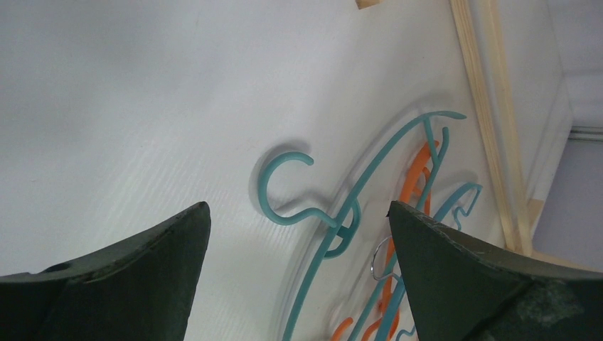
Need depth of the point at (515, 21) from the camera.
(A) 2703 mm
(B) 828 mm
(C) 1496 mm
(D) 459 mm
(D) 459 mm
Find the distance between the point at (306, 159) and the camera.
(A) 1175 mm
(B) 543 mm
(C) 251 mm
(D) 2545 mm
(C) 251 mm
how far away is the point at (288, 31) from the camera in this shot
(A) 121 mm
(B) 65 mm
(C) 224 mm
(C) 224 mm
